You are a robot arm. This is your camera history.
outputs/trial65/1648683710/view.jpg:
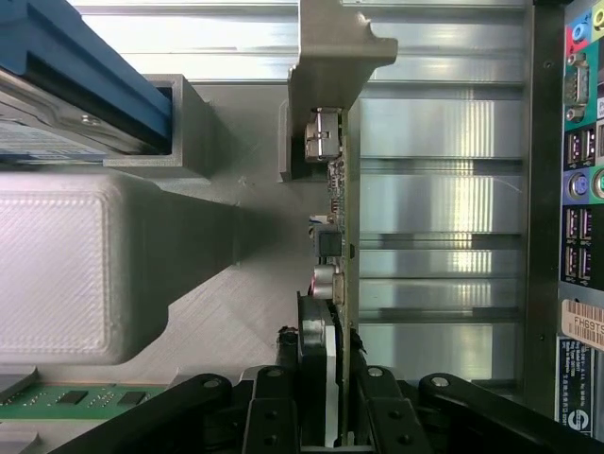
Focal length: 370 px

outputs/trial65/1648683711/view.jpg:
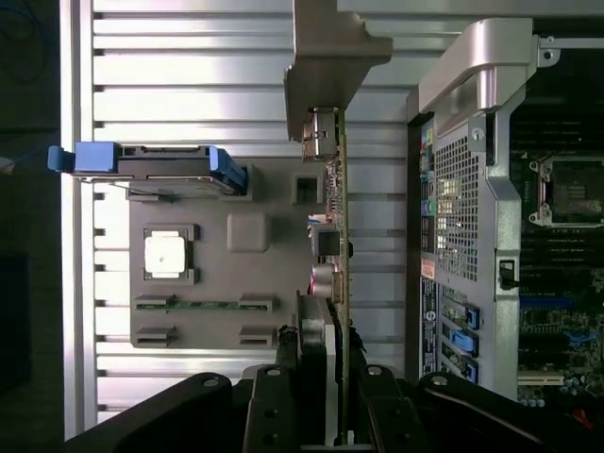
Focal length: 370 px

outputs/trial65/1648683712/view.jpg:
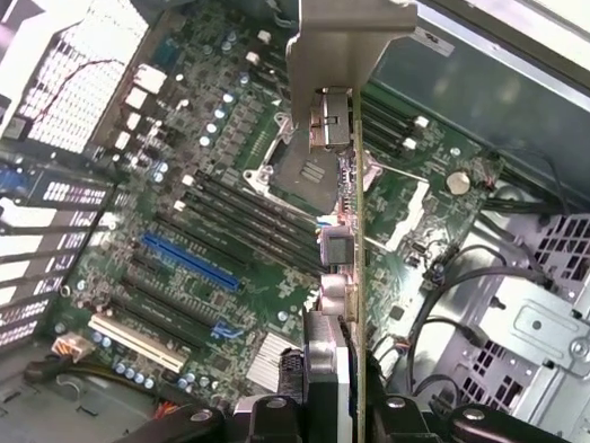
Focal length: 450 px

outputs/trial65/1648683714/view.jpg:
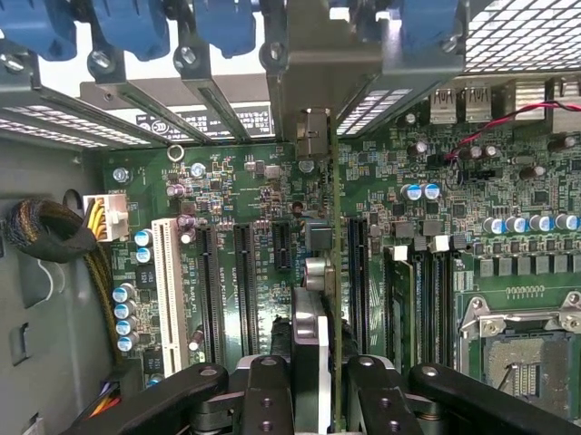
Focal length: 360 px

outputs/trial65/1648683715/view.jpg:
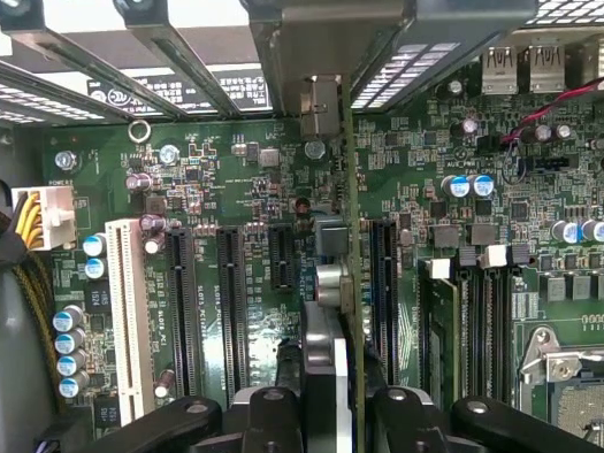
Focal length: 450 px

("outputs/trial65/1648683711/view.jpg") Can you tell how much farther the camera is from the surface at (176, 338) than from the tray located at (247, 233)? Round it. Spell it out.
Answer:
Fourteen centimetres
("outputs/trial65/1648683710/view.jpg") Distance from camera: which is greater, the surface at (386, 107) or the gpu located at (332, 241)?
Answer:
The surface at (386, 107)
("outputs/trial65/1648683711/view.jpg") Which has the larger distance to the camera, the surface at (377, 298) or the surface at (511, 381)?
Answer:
The surface at (377, 298)
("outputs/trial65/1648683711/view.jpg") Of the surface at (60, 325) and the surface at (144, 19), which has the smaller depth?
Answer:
The surface at (144, 19)
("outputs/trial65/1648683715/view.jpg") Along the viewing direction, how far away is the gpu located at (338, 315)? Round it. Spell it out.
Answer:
Thirteen centimetres
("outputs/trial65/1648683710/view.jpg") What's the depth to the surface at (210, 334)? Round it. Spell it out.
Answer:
Nineteen centimetres
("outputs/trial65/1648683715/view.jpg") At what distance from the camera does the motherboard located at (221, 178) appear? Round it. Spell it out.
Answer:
Eighteen centimetres
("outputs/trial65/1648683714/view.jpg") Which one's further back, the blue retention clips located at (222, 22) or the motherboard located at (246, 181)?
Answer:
The motherboard
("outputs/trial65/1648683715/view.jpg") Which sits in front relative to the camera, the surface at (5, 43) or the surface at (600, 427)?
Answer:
The surface at (5, 43)
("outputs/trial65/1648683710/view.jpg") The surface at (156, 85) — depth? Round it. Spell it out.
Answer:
Fifteen centimetres
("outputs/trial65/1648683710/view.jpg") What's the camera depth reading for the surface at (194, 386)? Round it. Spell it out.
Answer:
Ten centimetres
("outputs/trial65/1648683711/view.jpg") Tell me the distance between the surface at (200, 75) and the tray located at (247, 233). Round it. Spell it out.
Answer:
Twenty-four centimetres
